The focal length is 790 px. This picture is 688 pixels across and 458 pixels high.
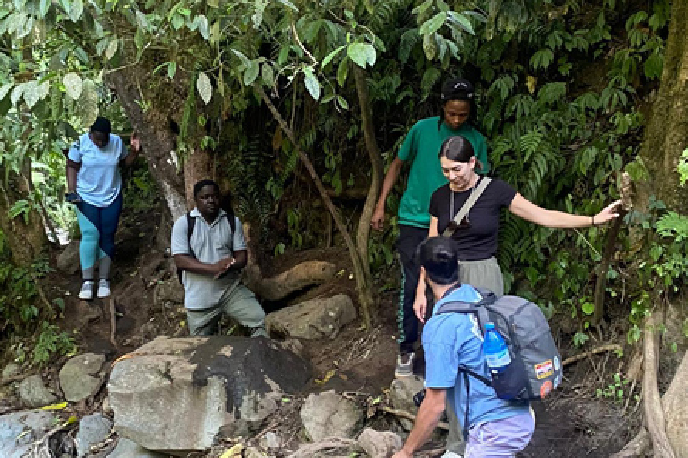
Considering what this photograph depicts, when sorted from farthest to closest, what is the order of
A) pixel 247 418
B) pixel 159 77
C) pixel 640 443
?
pixel 159 77 > pixel 247 418 > pixel 640 443

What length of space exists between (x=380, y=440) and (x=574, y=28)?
3.56 meters

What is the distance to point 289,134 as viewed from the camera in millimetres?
6833

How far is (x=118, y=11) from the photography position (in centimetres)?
437

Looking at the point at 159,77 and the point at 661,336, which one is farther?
the point at 159,77

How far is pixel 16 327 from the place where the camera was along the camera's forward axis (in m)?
8.55

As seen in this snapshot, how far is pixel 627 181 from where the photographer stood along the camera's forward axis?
429cm

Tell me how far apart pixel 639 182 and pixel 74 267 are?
6314mm

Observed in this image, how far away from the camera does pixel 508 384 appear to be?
3474 millimetres

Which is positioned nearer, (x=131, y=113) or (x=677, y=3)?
(x=677, y=3)

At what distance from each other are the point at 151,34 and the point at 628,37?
3457 mm

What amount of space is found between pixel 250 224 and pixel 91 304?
2028 mm

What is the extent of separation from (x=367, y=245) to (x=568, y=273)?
1.77 m

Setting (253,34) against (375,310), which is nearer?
(253,34)

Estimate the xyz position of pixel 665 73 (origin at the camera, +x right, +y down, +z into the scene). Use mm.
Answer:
(2006, -976, 4982)

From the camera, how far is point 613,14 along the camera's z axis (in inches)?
237

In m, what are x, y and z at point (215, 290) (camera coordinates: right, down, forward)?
(-1.08, 0.52, 6.60)

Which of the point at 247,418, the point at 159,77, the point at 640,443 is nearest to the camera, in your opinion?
the point at 640,443

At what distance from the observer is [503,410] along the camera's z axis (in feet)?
11.6

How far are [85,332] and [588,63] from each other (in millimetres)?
5530

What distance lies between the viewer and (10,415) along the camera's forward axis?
288 inches

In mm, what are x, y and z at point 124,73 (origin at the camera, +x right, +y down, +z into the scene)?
(-1927, -1365, 6790)

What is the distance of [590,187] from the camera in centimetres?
578
